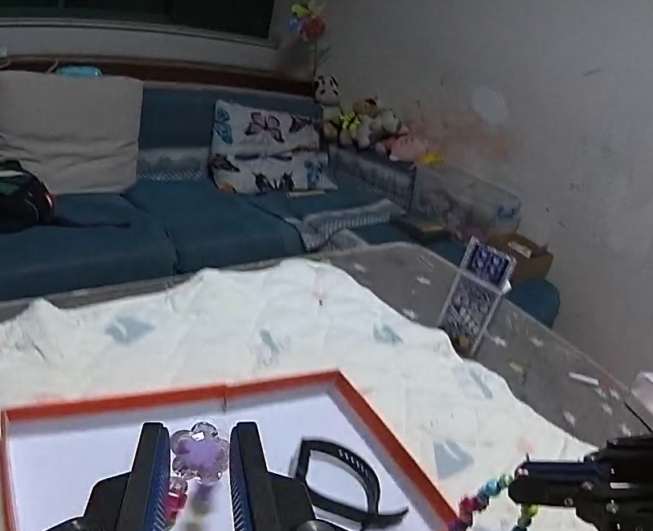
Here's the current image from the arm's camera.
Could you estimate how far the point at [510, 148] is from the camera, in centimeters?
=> 207.0 centimeters
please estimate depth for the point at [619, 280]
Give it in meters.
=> 1.768 meters
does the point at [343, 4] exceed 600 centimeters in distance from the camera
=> no
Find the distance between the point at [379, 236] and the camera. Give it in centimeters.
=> 191.8 centimeters
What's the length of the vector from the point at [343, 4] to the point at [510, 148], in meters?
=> 1.287 meters
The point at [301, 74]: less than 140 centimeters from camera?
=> no
